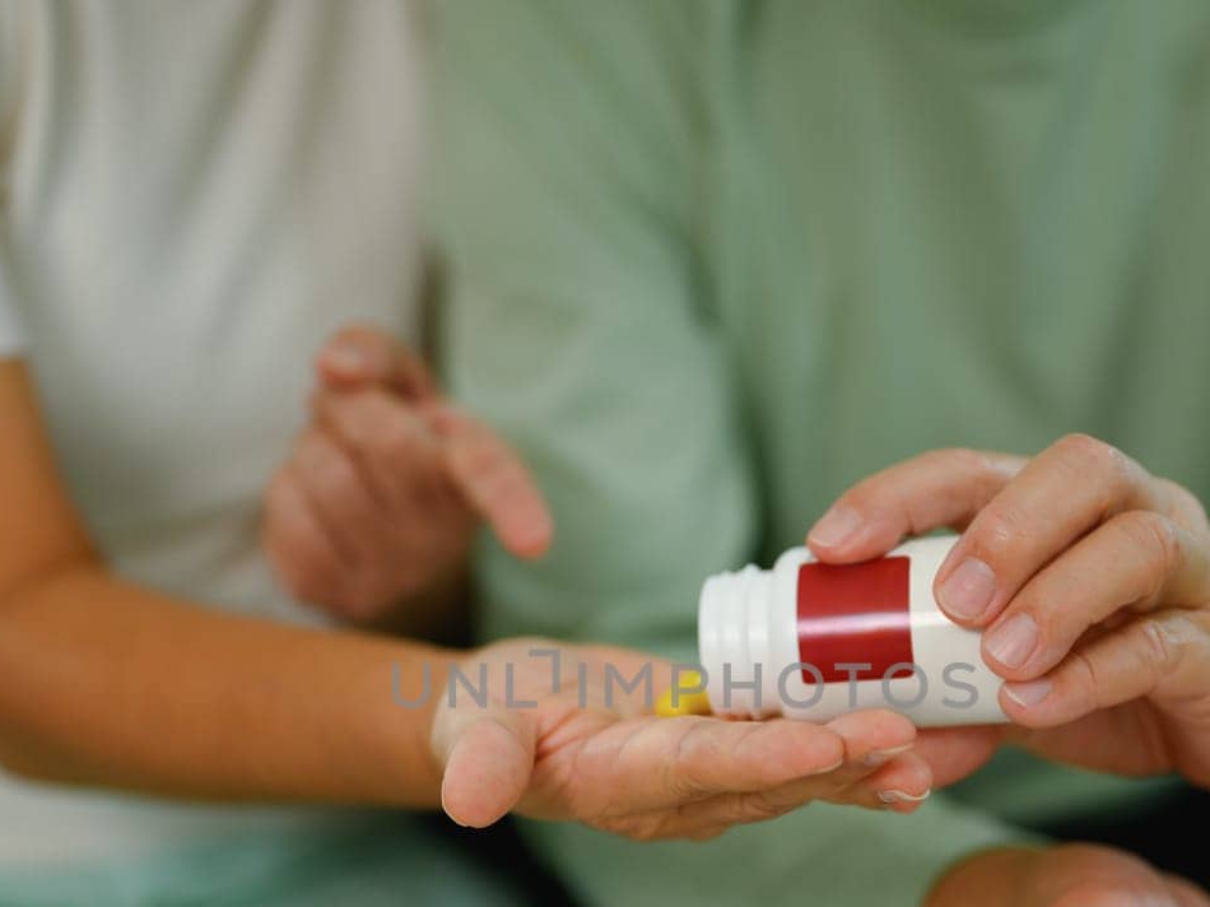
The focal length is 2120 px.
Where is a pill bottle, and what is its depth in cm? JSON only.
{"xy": [842, 642], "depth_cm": 54.8}
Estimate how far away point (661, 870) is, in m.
0.811
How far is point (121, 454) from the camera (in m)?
0.818
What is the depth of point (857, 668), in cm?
55.2
